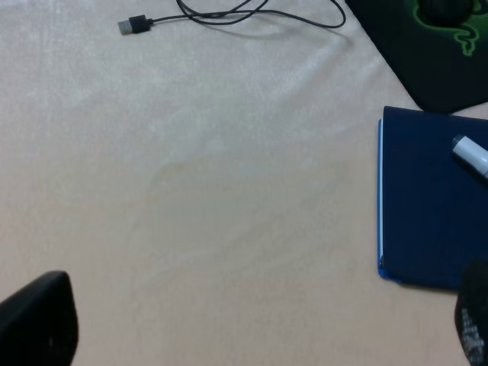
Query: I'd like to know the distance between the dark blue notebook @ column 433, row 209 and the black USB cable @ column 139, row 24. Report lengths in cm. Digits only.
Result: 34.0
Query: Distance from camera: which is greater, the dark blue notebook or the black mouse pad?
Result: black mouse pad
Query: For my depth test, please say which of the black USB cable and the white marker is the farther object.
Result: black USB cable
